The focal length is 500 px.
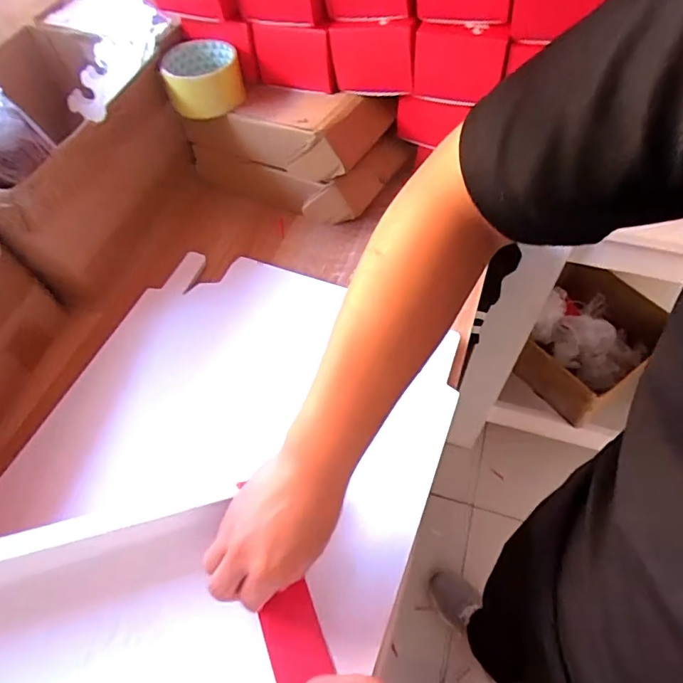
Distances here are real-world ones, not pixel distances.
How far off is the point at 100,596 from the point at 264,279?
1.129 ft

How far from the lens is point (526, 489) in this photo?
4.185ft

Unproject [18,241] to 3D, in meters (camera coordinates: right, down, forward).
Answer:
(-0.301, -0.093, 0.467)

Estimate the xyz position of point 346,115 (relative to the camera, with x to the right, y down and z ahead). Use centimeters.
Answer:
(0.6, -24.9, 55.2)

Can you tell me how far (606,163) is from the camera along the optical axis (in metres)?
0.23

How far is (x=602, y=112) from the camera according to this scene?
0.712ft

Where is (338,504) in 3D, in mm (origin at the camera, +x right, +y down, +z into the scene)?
(-2, 112, 343)

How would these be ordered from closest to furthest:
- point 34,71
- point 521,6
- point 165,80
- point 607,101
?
point 607,101 → point 521,6 → point 165,80 → point 34,71

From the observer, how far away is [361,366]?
1.037 feet

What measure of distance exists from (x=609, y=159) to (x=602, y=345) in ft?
3.29

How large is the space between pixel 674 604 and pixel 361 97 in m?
0.54

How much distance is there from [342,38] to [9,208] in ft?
1.19

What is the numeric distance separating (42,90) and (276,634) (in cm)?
65.9

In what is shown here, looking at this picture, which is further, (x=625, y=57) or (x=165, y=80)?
(x=165, y=80)

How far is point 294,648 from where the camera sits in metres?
0.38

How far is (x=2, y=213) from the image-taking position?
43.8cm

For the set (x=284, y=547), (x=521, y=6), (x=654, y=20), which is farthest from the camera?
(x=521, y=6)

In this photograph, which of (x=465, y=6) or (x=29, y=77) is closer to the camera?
(x=465, y=6)

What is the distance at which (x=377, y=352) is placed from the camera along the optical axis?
310 mm

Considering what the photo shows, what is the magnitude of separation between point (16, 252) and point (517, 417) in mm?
1008

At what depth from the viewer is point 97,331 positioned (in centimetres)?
55.5

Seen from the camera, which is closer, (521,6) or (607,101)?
(607,101)

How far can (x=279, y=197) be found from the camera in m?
0.64
